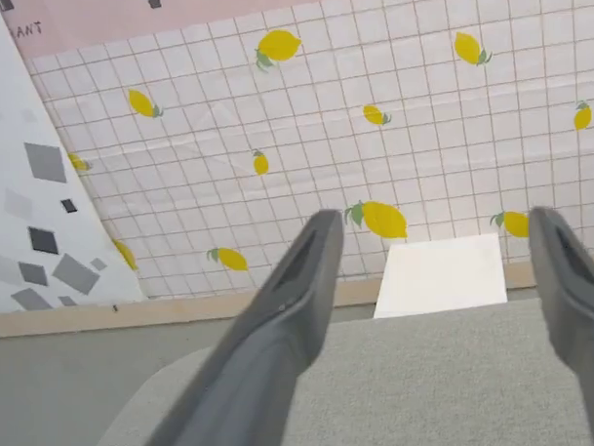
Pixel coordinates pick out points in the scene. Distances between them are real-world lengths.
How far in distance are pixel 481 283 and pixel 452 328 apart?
0.416 m

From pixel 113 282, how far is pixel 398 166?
724 mm

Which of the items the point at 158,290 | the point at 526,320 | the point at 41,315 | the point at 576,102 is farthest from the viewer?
the point at 41,315

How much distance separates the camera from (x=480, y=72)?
29.92 inches

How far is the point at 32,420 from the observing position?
3.691ft

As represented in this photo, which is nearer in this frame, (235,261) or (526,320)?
(526,320)

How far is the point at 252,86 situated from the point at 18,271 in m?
0.765

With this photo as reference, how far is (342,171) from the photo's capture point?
92.6cm

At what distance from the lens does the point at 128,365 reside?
117.2 centimetres

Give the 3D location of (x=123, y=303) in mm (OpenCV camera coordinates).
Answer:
(-395, 184, 1260)

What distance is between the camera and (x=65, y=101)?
1.010m

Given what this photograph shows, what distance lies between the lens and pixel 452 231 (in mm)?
928

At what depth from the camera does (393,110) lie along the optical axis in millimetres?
838

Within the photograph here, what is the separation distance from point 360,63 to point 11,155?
73.8 centimetres

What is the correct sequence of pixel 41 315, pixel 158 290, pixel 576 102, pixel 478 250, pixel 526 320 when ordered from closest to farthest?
pixel 526 320, pixel 576 102, pixel 478 250, pixel 158 290, pixel 41 315

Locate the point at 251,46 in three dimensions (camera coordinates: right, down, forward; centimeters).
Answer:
(-7.9, -30.5, 85.2)

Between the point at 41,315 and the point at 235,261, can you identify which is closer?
the point at 235,261

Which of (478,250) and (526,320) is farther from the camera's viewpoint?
(478,250)

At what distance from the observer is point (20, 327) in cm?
139.6

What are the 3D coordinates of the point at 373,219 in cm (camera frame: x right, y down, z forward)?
(14.8, -0.8, 96.1)

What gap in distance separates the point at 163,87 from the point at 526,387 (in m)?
0.821

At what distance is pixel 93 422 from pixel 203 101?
656mm

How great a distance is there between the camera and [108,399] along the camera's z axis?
1090mm
